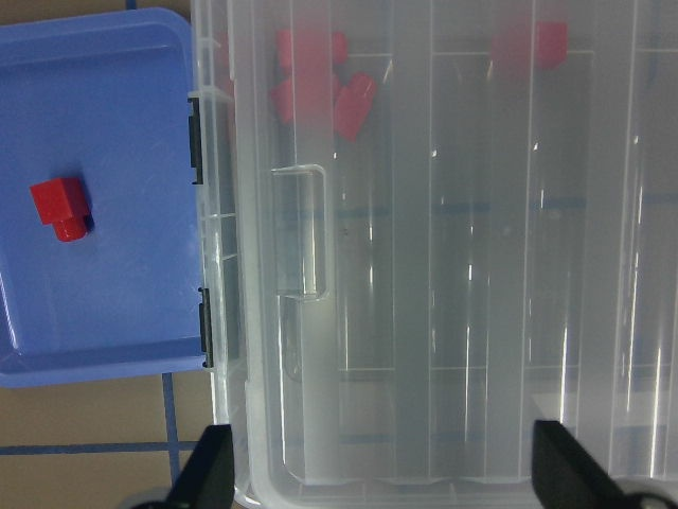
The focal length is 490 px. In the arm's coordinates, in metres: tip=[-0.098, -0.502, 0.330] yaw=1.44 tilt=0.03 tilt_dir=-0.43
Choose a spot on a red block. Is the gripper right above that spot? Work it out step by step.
Red block: pixel (59, 200)
Spot straight below the gripper: (357, 269)
Error right in the image ≈ -0.275 m
Error up in the image ≈ 0.071 m
Image right, in the arm's axes = (cos(yaw), sin(yaw)) = (cos(1.44), sin(1.44)) = (0.130, 0.991)
Image up, in the arm's axes = (-sin(yaw), cos(yaw)) = (-0.991, 0.130)
Move = error right × image right + error up × image up = -0.275 × (0.130, 0.991) + 0.071 × (-0.991, 0.130) = (-0.106, -0.263) m
Target = tip + move = (-0.098, -0.502) + (-0.106, -0.263) = (-0.204, -0.765) m
Distance to move = √((-0.106)² + (-0.263)²) = 0.284 m
Lined up (within 0.02 m)? 0.284 ≥ 0.02, so no
